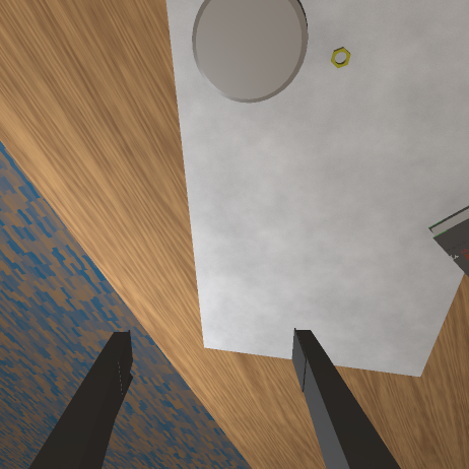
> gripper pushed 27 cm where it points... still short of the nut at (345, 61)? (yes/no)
No.
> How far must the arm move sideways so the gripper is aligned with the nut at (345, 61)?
10.4 cm right.
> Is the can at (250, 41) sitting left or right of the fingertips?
Right, no doubt.
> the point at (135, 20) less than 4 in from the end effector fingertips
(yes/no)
No.
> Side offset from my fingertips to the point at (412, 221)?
Roughly 19.4 cm right for the point at (412, 221).
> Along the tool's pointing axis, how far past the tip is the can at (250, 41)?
Roughly 15.5 cm.
